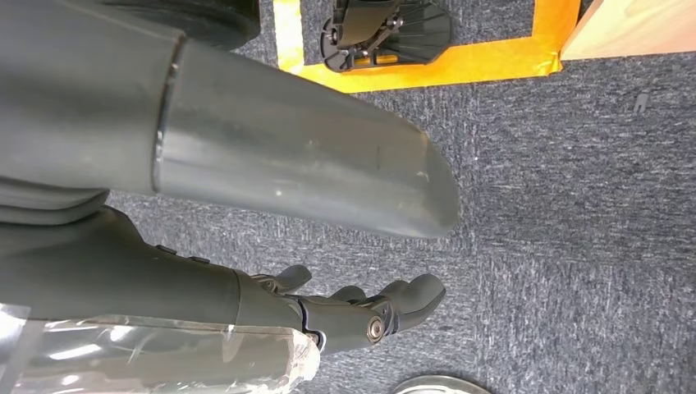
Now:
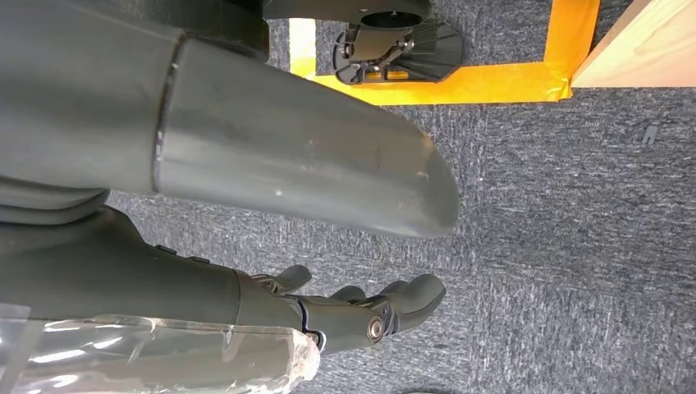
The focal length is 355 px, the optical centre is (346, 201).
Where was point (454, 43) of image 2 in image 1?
[441, 24]
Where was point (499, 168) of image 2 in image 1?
[493, 146]
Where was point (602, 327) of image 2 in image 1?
[603, 297]
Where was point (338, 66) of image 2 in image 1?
[326, 53]
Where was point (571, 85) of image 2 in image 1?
[561, 58]
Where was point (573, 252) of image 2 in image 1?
[571, 225]
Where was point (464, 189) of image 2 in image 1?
[460, 169]
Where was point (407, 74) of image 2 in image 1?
[396, 57]
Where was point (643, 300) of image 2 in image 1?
[641, 268]
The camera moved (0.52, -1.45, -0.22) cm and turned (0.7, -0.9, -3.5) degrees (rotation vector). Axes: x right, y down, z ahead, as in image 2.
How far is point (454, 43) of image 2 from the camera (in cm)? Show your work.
Same point in image 1: (441, 24)
Lens distortion: small
Without the rotation = (441, 24) rotated by (-0.7, 0.9, 3.5) degrees = (457, 35)
Parallax in y = 35 - 43 = -8 px, too small to triangulate
Estimated depth: about 58.4 cm
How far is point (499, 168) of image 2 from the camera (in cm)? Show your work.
Same point in image 1: (493, 146)
Lens distortion: small
Without the rotation = (493, 146) rotated by (-0.7, 0.9, 3.5) degrees = (502, 159)
Parallax in y = 159 - 168 = -9 px, too small to triangulate
Estimated depth: about 60.2 cm
